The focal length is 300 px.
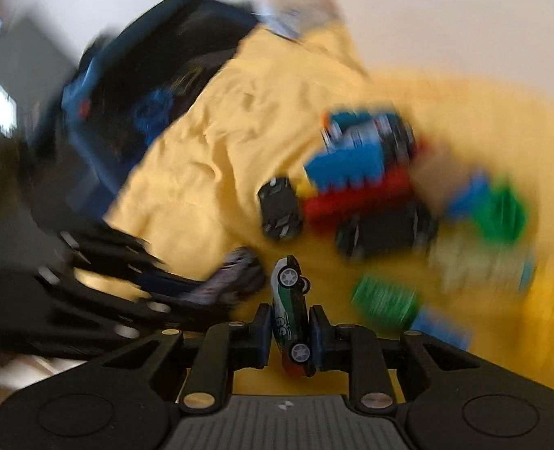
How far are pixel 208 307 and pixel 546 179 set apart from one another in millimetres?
236

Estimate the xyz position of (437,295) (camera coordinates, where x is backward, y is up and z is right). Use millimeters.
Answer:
(-147, -38, 88)

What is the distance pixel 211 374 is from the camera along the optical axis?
0.212 ft

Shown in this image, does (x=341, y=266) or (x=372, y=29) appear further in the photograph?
(x=372, y=29)

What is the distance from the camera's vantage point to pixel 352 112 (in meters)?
0.224

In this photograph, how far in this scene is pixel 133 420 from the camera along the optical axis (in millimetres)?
45

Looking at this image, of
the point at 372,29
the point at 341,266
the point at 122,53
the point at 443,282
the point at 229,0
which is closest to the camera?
the point at 443,282

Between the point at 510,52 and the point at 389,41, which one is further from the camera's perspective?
the point at 389,41

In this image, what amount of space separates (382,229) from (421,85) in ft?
0.518

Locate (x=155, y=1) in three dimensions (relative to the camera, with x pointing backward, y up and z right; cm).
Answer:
(-94.6, 94.6, -52.0)

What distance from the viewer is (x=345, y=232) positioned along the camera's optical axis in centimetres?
19.0

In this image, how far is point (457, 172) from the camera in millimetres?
172

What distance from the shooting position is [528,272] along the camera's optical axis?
11.8cm

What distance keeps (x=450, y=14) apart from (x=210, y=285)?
257 mm

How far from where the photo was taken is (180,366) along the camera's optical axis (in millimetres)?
78

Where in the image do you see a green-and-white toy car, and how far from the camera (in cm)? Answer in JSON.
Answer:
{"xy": [291, 314], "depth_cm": 11.4}

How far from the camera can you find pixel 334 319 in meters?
0.167

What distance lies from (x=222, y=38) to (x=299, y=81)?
0.757 meters
